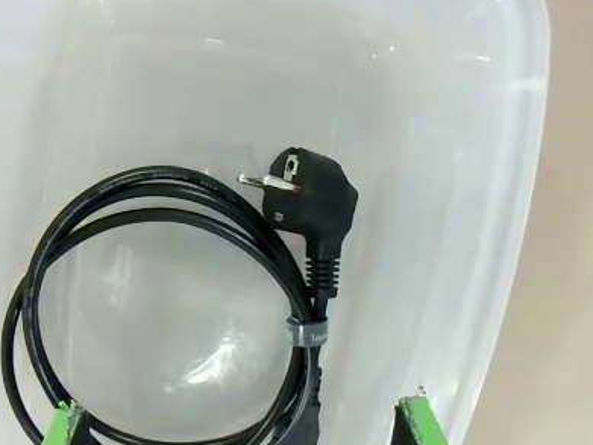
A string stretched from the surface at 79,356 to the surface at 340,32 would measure 216mm.
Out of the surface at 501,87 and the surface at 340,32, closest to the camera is the surface at 501,87.
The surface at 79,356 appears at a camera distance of 271mm.
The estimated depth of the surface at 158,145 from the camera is 262mm.
